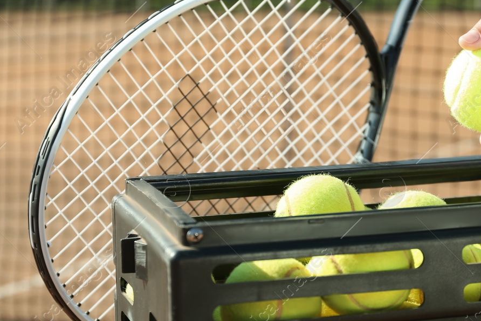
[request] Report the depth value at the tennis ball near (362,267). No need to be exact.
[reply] Roughly 27 inches
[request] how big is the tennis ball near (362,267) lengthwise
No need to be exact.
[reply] Roughly 2 inches
